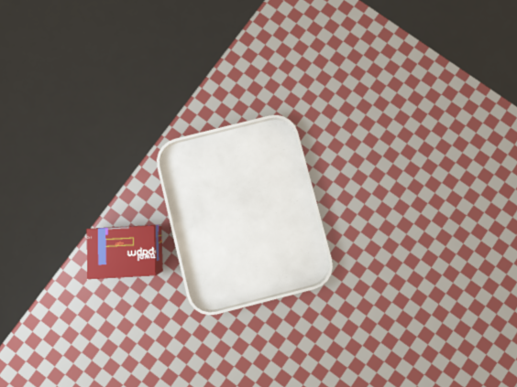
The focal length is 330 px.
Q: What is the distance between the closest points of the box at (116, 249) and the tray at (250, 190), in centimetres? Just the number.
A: 1.5
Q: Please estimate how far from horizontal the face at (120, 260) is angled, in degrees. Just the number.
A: 0
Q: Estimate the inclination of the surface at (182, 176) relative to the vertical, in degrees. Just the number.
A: 90
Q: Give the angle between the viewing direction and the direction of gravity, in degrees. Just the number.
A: 4
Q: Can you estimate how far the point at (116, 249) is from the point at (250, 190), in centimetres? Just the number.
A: 18.6
